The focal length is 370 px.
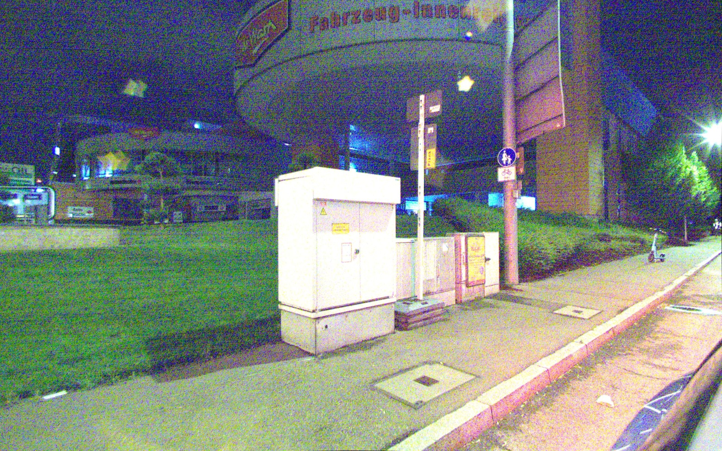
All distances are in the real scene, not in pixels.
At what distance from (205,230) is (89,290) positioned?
6694 mm

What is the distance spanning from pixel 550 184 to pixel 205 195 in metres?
57.0

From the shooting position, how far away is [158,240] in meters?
8.59

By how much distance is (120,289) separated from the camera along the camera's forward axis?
199 inches

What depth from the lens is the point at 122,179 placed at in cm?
4784

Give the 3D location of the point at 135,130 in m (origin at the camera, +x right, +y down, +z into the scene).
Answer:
(-27.99, -11.07, 47.45)

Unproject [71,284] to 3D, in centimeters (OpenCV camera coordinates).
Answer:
(-376, 80, 493)

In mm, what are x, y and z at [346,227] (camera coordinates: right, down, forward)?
(-105, 64, 4176)

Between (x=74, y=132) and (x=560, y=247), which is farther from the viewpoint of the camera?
(x=74, y=132)

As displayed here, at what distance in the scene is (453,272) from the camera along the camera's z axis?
6299mm

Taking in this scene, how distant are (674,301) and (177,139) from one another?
5120 centimetres

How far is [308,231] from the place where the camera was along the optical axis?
3.96 meters

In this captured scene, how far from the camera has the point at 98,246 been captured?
6.49 meters

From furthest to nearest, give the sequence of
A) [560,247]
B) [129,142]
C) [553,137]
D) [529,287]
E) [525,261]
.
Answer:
[129,142], [553,137], [560,247], [525,261], [529,287]

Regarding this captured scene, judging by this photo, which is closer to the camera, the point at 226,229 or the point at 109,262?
the point at 109,262

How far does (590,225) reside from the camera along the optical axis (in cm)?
1892

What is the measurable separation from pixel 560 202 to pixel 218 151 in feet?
134

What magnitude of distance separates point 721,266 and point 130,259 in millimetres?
17805

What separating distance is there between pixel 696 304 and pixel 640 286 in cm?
121

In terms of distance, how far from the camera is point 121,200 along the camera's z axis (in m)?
57.2

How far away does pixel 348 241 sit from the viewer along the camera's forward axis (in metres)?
4.19

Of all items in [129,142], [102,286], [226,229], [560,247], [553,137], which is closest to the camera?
[102,286]

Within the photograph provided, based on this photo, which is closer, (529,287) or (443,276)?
(443,276)
